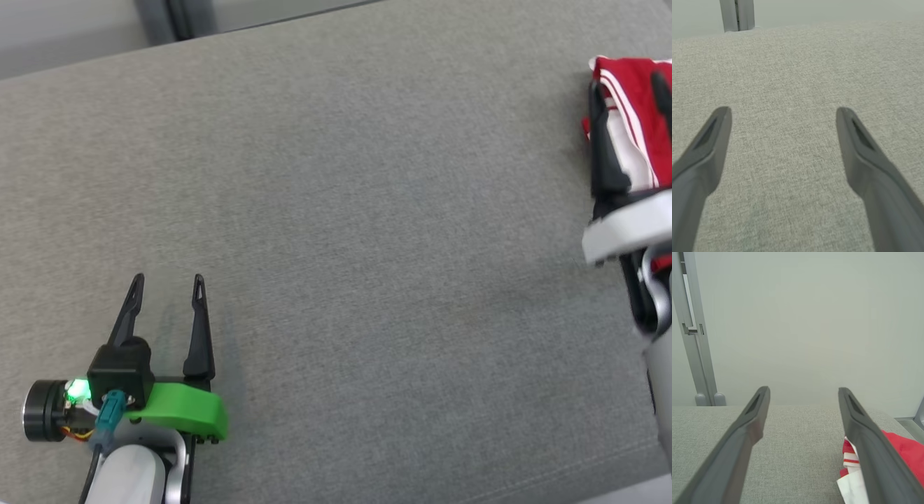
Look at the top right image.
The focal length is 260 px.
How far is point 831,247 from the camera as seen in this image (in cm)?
13.6

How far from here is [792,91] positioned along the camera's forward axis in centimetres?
21.7

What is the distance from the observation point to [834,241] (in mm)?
138

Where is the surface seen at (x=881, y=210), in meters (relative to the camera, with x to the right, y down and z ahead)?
(0.022, 0.023, 0.074)

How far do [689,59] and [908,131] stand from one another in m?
0.213

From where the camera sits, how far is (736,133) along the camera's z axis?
0.182 m

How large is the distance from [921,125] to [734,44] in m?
0.208

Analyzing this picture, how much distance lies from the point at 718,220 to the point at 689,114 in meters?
0.089

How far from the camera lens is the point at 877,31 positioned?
318mm

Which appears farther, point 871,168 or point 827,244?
point 827,244

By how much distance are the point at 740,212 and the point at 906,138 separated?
4.75 inches

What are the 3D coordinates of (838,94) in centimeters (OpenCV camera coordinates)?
(3.4, -2.7, 21.7)

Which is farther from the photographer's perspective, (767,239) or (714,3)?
(714,3)

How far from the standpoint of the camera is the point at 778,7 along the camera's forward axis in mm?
591

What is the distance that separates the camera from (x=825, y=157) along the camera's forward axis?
0.172 meters

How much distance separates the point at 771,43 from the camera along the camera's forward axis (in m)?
0.286

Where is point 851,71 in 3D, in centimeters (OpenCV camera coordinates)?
(5.0, -5.1, 24.2)

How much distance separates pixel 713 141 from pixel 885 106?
6.31 inches

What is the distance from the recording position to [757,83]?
225 millimetres

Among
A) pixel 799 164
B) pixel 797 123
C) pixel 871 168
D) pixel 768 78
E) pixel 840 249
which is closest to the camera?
pixel 871 168

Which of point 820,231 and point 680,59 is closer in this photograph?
point 820,231

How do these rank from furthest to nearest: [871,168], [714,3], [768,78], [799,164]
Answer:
1. [714,3]
2. [768,78]
3. [799,164]
4. [871,168]
